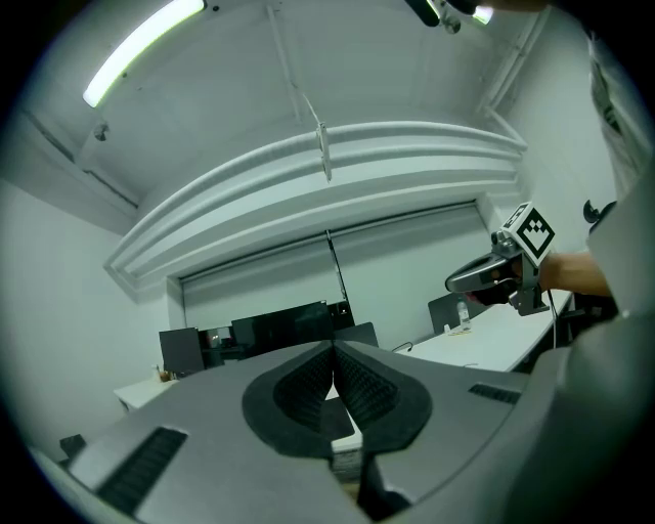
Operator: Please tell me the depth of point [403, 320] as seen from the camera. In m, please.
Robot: about 1.16 metres
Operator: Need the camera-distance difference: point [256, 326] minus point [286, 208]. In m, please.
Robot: about -0.36 metres
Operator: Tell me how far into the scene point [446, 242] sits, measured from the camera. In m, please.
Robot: about 1.26 metres
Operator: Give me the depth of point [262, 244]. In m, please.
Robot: about 1.26 metres
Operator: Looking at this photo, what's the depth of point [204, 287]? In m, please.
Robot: about 1.38 metres
